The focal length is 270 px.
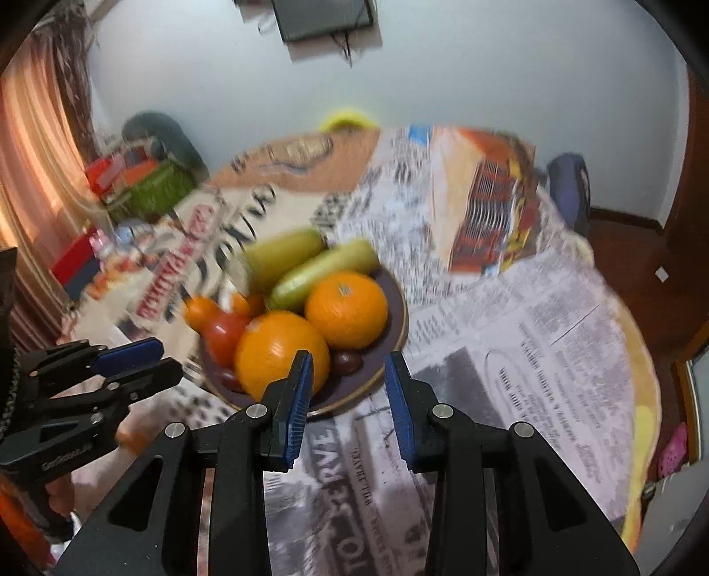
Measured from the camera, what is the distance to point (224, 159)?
1327mm

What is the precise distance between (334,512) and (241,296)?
0.188 meters

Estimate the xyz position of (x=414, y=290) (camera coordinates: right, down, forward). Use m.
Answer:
(0.063, -0.003, 0.247)

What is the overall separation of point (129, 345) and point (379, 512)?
0.656 ft

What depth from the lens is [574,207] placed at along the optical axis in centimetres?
84.3

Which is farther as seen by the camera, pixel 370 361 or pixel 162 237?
pixel 162 237

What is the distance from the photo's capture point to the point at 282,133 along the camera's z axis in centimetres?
118.7

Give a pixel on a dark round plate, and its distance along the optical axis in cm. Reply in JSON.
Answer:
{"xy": [397, 319], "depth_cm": 22.0}

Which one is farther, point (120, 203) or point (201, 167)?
point (201, 167)

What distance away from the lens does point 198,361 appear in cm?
23.4

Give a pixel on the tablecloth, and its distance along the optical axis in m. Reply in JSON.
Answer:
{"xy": [532, 337], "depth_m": 0.188}

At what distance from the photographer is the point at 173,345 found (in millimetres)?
255

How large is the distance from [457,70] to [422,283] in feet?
3.798

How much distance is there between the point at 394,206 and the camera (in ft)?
1.140

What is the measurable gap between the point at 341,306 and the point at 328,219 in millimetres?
207

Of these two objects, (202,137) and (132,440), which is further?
(202,137)

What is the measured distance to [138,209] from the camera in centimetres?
111.1

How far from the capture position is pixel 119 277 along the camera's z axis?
12.83 inches

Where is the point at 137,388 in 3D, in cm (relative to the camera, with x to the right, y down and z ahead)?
(-11.4, 5.2, 11.1)
